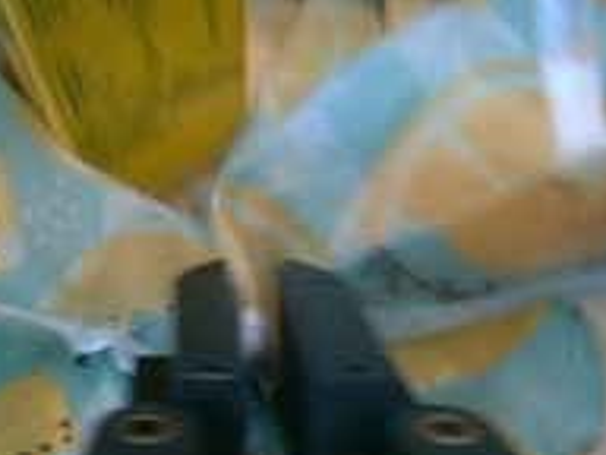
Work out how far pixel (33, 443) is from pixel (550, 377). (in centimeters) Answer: Somewhere around 9 centimeters.
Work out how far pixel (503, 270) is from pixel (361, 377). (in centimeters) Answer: Somewhere around 6 centimeters.
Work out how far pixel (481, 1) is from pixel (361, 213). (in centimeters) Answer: Somewhere around 6 centimeters.
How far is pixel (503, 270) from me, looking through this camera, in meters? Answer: Estimated at 0.13 meters.
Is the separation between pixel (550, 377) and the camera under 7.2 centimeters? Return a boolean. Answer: false
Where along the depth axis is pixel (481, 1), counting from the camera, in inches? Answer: The camera is 6 inches from pixel (481, 1).
